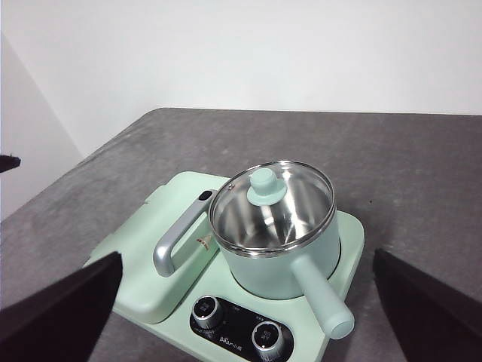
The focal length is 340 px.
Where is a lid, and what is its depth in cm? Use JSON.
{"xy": [272, 209], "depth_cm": 40.8}
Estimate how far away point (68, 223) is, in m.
0.740
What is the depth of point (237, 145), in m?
0.821
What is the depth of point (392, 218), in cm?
53.4
